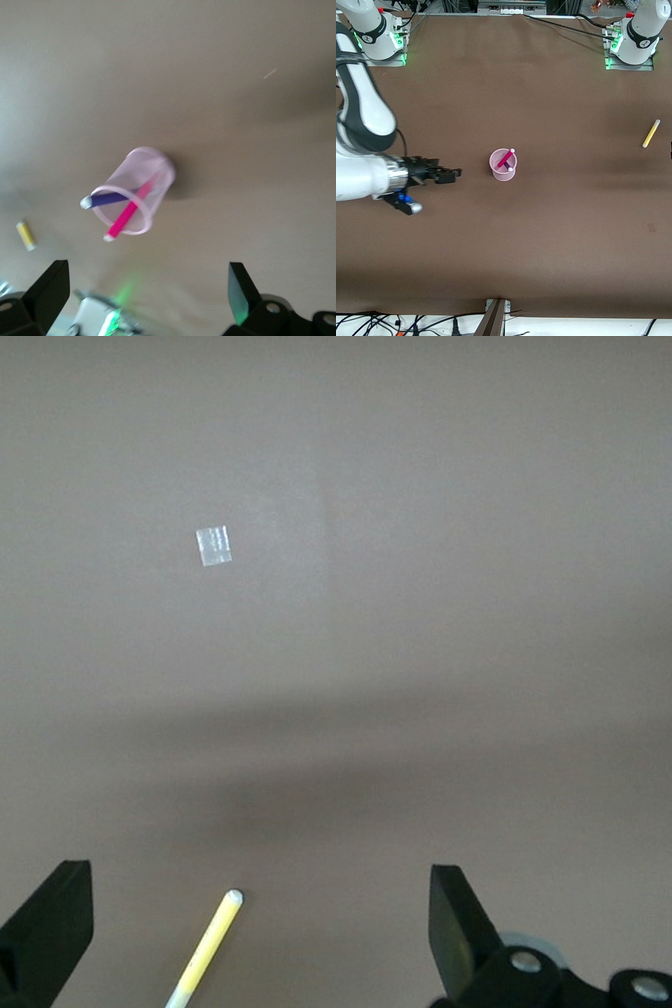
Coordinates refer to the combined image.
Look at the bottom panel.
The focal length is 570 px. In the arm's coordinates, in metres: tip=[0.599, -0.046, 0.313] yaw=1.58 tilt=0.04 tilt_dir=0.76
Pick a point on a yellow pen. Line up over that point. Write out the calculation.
Yellow pen: at (203, 952)
Where the gripper would land: (275, 690)
Offset right in the picture ≈ -0.068 m
Offset up in the picture ≈ -0.226 m
Picture right, in the arm's axes = (cos(yaw), sin(yaw)) = (cos(1.58), sin(1.58)) = (-0.009, 1.000)
Picture up, in the arm's axes = (-sin(yaw), cos(yaw)) = (-1.000, -0.009)
Move = offset right × picture right + offset up × picture up = -0.068 × (-0.009, 1.000) + (-0.226) × (-1.000, -0.009) = (0.227, -0.066) m
New position = tip + move = (0.599, -0.046) + (0.227, -0.066) = (0.826, -0.112) m
Distance to move = √(0.227² + (-0.066)²) = 0.236 m
Already lined up (within 0.02 m)? 0.236 ≥ 0.02, so no
